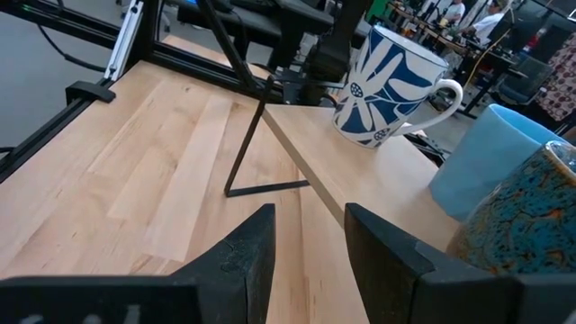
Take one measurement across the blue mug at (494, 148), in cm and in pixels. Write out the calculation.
Actual size: about 11.8 cm
Edges: (434, 197), (530, 120)
Size in the image = sqrt((530 - 434)^2 + (197 - 120)^2) = 123 px
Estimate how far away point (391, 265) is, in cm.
7.0
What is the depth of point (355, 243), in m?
0.094
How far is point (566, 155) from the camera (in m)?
0.166
